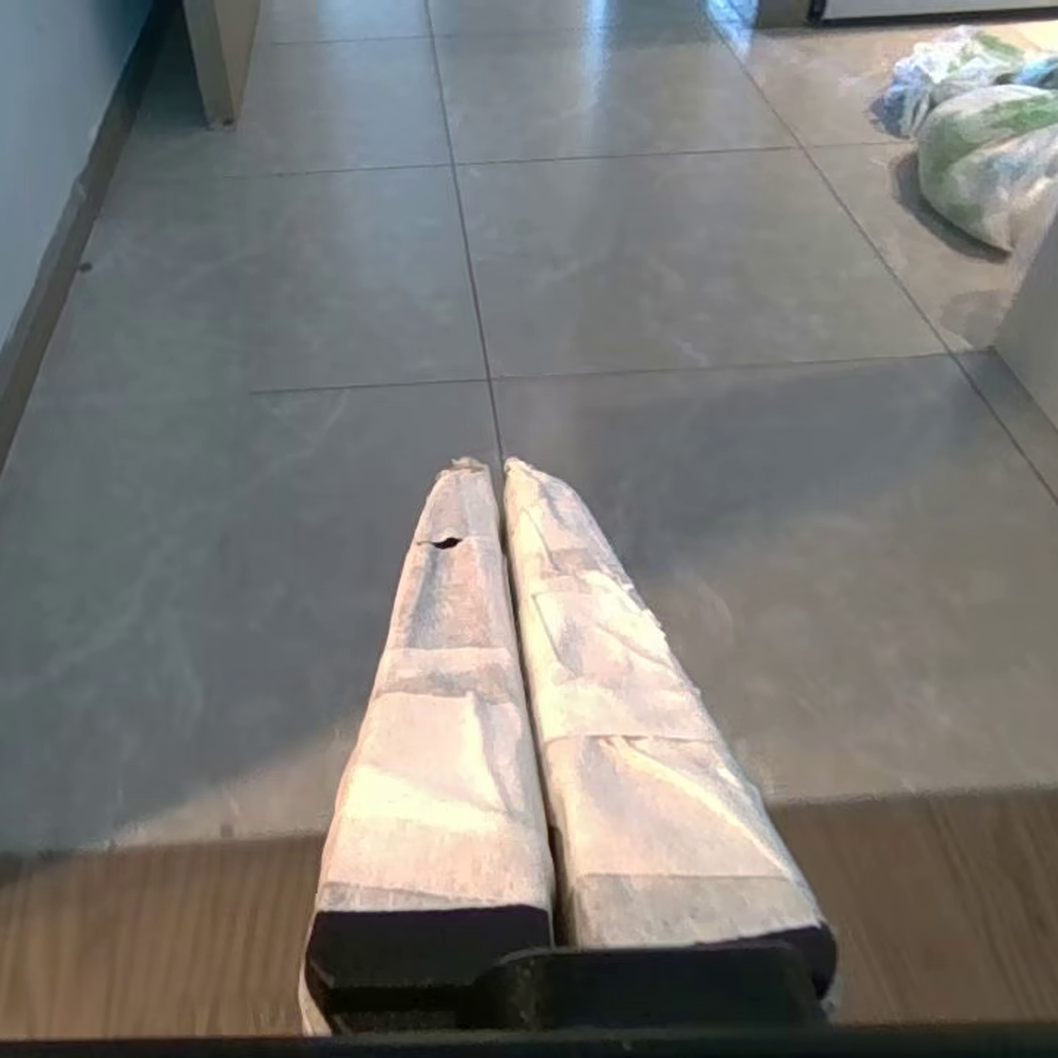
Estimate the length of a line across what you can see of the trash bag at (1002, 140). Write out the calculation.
Actual size ~ 24.7 cm
Edge pixels: (957, 226), (1032, 87)
Apparent size = sqrt((1032 - 957)**2 + (226 - 87)**2) = 158 px
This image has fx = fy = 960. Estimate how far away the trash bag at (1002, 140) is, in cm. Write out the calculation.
Distance from the camera = focal length * actual size / apparent size = 960 * 24.7 / 158 = 150.1 cm
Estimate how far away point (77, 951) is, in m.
0.757
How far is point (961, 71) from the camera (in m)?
1.595
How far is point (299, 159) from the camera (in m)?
1.691
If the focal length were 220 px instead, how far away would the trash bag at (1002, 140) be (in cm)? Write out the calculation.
Distance from the camera = focal length * actual size / apparent size = 220 * 24.7 / 158 = 34.4 cm
